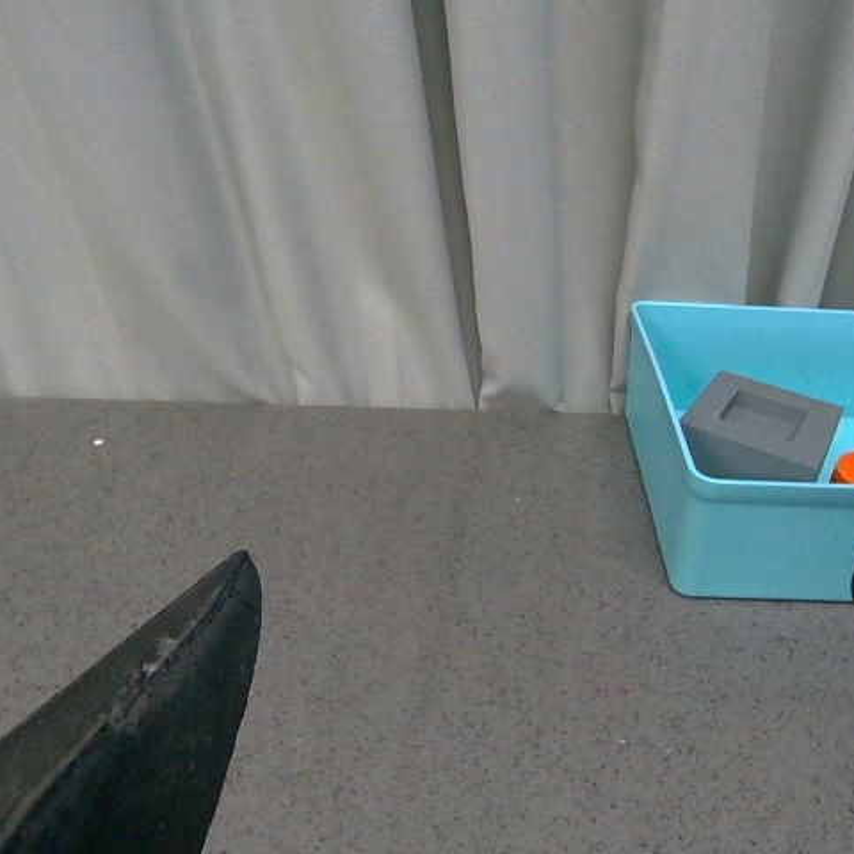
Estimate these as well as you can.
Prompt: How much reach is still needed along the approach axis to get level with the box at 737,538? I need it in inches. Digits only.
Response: 9.9

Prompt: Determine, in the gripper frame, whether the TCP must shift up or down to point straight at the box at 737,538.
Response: down

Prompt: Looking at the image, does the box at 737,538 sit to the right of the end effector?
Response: Yes.

